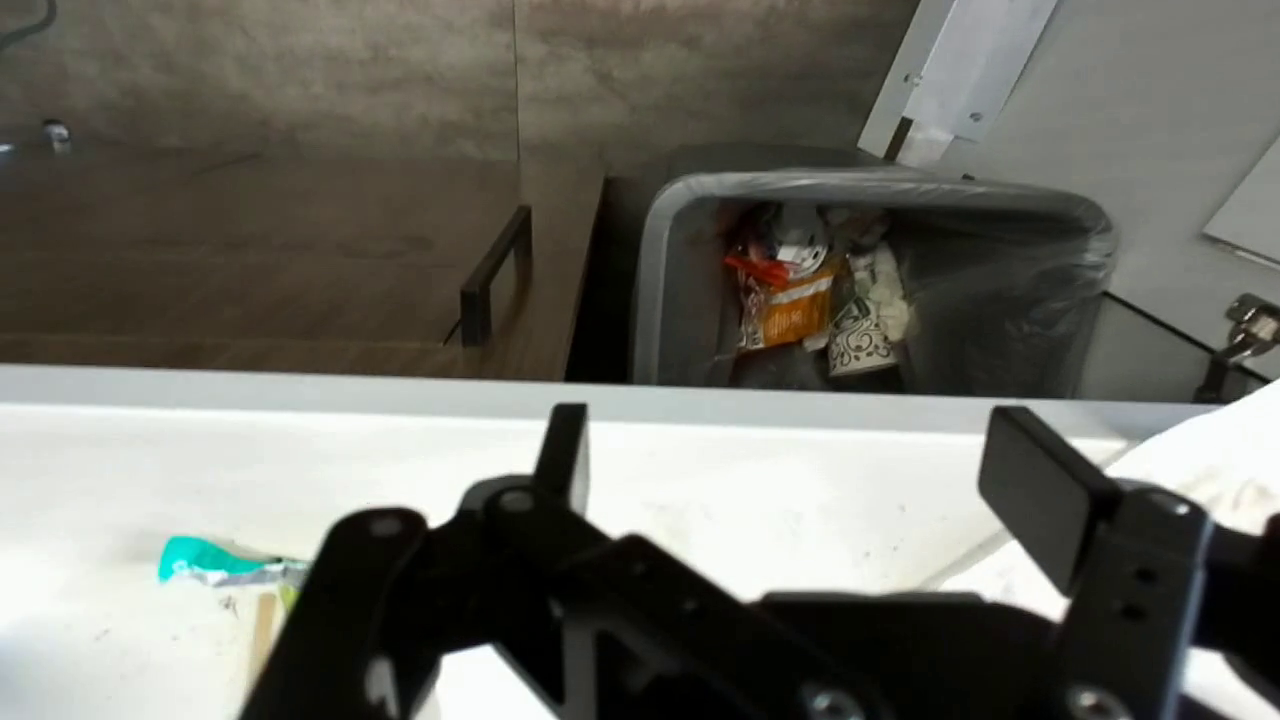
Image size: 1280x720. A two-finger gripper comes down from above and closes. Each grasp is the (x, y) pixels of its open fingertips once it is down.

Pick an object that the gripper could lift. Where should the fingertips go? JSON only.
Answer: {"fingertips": [[217, 590], [239, 531]]}

